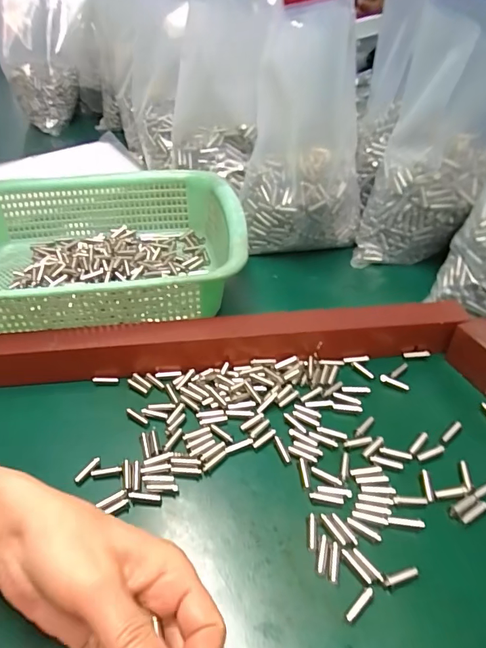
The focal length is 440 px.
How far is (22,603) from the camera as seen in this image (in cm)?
19.2

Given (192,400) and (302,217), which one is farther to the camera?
(302,217)

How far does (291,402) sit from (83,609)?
0.20 metres

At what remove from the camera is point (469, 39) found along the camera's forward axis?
0.35 metres

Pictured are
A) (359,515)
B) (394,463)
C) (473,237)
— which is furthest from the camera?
(473,237)

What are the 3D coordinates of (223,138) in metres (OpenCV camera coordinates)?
(-0.023, -0.217, 0.521)

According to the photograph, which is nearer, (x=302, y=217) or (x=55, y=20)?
(x=302, y=217)

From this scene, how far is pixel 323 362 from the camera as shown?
0.37 metres

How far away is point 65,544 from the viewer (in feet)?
0.60

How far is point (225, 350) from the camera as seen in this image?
1.190 feet

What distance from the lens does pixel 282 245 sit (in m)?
0.48

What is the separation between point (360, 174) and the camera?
52.9cm

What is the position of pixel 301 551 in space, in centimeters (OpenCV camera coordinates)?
(3.4, 13.5, 25.4)

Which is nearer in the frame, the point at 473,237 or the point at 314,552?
the point at 314,552

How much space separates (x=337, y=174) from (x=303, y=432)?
28.1 centimetres

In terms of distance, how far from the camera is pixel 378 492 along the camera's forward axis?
281mm

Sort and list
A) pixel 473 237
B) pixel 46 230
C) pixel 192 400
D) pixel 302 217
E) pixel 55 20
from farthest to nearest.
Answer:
pixel 55 20
pixel 46 230
pixel 302 217
pixel 473 237
pixel 192 400

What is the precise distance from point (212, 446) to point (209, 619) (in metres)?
0.13

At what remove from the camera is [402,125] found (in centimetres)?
45.3

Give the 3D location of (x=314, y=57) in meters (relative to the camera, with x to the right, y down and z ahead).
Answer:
(0.063, -0.236, 0.400)

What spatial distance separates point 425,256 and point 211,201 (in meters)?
0.24

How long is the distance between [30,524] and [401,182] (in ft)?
1.37
